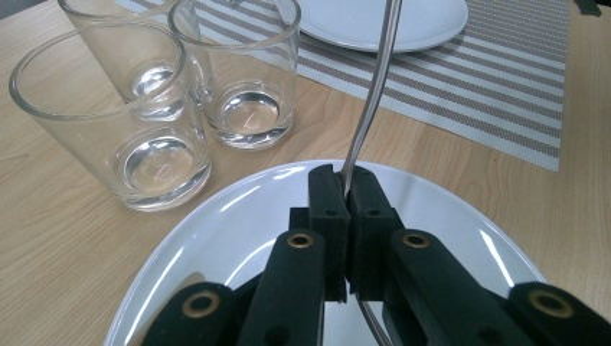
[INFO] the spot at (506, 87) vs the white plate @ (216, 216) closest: the white plate @ (216, 216)
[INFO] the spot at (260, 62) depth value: 16.5 cm
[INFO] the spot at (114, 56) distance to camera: 17.5 cm
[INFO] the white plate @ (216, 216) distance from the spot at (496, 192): 18.0 cm
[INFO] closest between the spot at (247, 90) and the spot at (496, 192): the spot at (247, 90)
